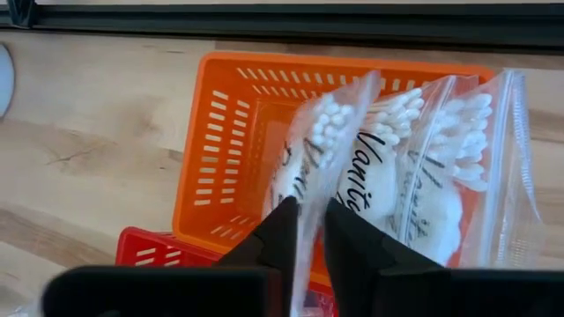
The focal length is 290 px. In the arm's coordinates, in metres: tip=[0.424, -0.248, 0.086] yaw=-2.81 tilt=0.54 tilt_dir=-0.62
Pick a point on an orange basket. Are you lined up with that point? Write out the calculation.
Orange basket: pixel (253, 86)
Going straight down, the gripper lands at: (342, 196)
Error right in the image ≈ -0.055 m
Error up in the image ≈ 0.074 m
Image right, in the arm's axes = (cos(yaw), sin(yaw)) = (cos(-2.81), sin(-2.81)) = (-0.946, -0.326)
Image up, in the arm's axes = (-sin(yaw), cos(yaw)) = (0.326, -0.946)
Move = error right * image right + error up * image up = -0.055 * (-0.946, -0.326) + 0.074 * (0.326, -0.946) = (0.076, -0.052) m
New position = tip + move = (0.424, -0.248) + (0.076, -0.052) = (0.500, -0.300) m
Distance to move = sqrt(0.076^2 + (-0.052)^2) = 0.092 m
Lined up (within 0.02 m)? 0.092 >= 0.02, so no
